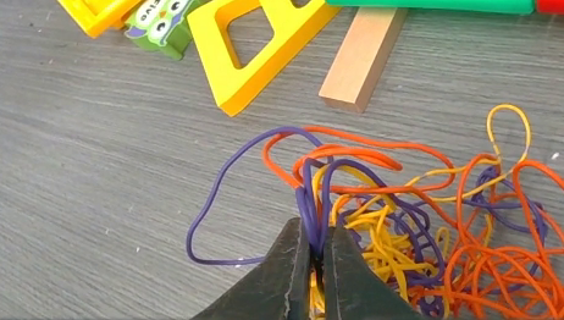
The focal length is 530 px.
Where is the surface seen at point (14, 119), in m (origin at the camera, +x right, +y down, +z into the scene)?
(-0.235, -0.036, 0.486)

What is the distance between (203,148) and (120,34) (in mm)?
167

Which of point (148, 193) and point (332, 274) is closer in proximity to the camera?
point (332, 274)

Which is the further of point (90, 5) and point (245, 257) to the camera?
point (90, 5)

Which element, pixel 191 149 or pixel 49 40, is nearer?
pixel 191 149

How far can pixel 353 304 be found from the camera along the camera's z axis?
86 millimetres

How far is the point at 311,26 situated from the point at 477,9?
11.0 centimetres

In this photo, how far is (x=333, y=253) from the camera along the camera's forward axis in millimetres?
115

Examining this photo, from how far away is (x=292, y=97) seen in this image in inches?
12.99

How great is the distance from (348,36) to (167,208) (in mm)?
157

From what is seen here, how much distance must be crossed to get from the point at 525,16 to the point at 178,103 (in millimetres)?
233

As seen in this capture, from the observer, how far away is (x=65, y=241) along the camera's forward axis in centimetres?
38.2

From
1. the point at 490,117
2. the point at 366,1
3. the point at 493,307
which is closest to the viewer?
the point at 493,307

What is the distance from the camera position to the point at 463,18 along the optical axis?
0.290m

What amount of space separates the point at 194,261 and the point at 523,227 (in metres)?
0.185

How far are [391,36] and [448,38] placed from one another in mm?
33

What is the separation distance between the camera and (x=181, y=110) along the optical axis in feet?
1.240

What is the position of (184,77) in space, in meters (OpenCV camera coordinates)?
(-0.069, -0.059, 0.391)

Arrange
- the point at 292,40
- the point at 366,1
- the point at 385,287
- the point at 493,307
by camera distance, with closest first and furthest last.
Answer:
1. the point at 385,287
2. the point at 493,307
3. the point at 366,1
4. the point at 292,40

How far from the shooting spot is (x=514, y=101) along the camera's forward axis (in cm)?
25.5

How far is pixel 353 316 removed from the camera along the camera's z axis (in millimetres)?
81

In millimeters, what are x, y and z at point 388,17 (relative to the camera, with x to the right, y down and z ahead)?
(62, -82, 301)

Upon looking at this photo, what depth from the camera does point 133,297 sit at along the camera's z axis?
0.328 metres
